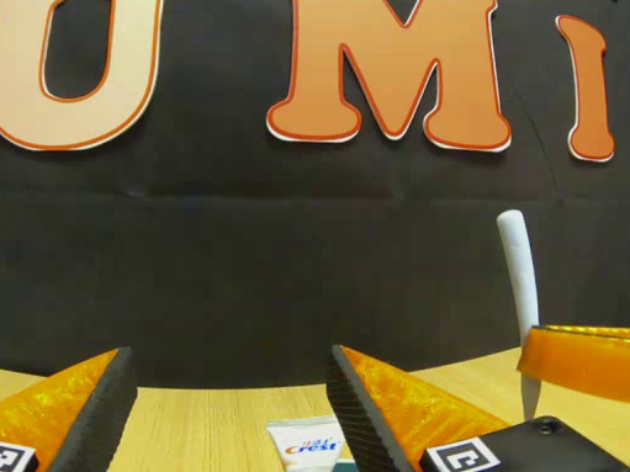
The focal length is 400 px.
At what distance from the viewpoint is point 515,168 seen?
615 millimetres

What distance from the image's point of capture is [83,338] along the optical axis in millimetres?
497

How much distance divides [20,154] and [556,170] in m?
0.90

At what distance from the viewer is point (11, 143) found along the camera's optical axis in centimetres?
42.0

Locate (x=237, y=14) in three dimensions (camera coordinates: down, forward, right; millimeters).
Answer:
(-351, 462, -94)

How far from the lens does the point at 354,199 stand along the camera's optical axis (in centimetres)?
54.9

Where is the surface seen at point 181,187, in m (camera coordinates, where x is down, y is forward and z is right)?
(-0.070, 0.488, -0.173)

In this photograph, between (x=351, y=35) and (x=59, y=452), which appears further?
(x=351, y=35)

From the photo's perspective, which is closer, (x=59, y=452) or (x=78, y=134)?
(x=59, y=452)

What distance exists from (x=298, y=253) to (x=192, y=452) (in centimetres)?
33.7

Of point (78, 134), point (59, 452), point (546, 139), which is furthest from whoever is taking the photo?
point (546, 139)

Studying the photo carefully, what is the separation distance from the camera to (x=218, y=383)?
56.4 centimetres

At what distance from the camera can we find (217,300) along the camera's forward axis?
53.4 centimetres

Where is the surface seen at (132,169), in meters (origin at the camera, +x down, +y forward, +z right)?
(-0.097, 0.467, -0.237)

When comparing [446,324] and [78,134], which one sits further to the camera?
[446,324]

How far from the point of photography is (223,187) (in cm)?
50.2

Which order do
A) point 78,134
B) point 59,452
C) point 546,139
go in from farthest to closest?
point 546,139, point 78,134, point 59,452

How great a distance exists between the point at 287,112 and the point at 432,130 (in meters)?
0.22

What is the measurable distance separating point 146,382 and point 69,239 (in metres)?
0.28

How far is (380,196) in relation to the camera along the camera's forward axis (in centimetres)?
55.7

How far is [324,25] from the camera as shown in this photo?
19.03 inches

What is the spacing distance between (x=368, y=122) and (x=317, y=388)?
468mm

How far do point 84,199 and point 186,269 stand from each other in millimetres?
180
